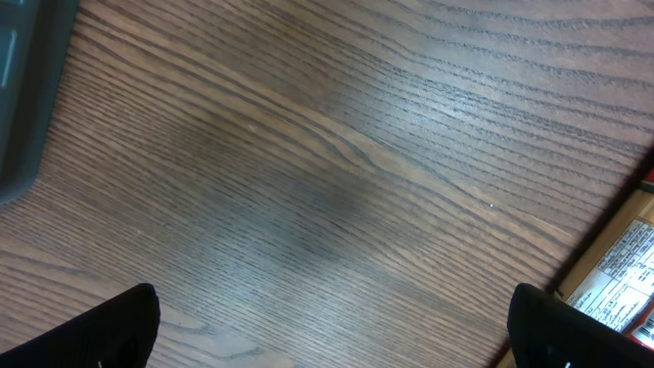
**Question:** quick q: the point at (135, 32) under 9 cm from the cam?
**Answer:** no

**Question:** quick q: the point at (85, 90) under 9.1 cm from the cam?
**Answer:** no

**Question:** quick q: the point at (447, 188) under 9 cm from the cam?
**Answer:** no

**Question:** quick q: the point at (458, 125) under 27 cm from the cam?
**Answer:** yes

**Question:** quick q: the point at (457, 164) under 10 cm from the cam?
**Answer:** no

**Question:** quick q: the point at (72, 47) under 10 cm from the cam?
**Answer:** no

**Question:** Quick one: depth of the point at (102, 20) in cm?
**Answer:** 18.4 cm

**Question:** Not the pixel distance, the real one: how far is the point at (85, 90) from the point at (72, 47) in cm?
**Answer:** 2.4 cm

